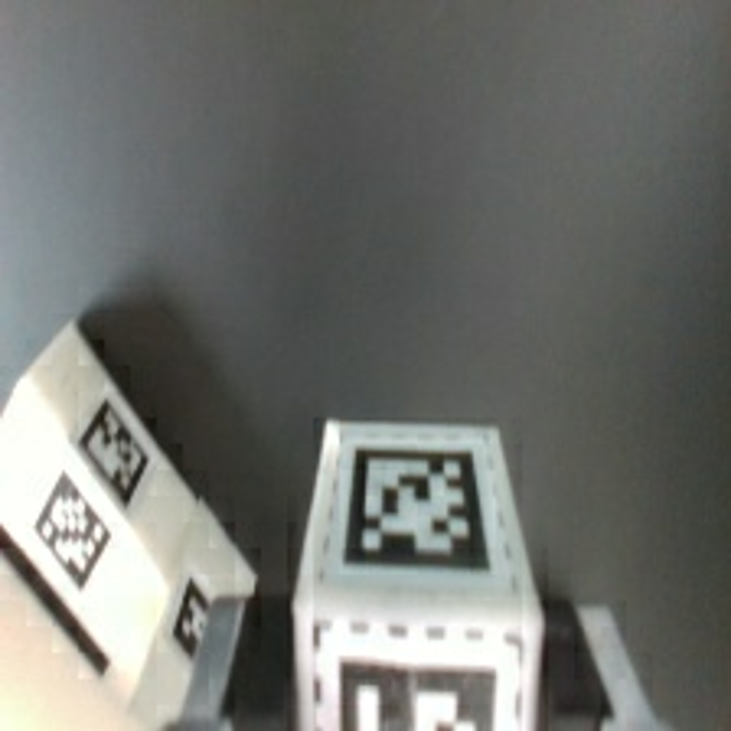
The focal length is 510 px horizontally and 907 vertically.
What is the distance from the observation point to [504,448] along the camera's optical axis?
21.3 centimetres

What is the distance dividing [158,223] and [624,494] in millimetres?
197

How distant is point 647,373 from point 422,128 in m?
0.11

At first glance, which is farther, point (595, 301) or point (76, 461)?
point (595, 301)

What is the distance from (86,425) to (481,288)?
0.15m

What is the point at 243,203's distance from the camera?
0.621 ft

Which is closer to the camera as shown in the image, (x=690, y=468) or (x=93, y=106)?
(x=93, y=106)

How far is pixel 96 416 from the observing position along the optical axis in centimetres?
18.6

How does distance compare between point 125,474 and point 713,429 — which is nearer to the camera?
point 125,474

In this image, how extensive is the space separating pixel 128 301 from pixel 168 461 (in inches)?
1.50

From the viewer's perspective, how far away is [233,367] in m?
0.20

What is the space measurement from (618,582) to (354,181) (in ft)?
0.49

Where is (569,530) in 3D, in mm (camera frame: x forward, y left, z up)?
(220, -85, -41)

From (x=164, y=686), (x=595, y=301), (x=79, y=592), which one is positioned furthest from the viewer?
(x=595, y=301)

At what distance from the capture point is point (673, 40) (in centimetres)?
18.6

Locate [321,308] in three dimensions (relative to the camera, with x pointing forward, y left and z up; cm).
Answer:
(19.8, 1.9, 1.1)

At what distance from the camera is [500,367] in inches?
8.09

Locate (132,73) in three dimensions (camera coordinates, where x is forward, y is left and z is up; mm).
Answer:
(180, 83, 56)

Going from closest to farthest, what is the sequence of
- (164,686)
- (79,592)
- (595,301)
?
(164,686) < (79,592) < (595,301)

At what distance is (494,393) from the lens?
8.16 inches

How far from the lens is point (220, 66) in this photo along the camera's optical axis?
18.1 cm

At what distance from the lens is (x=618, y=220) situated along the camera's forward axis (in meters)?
0.20

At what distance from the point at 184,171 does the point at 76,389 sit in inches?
2.28
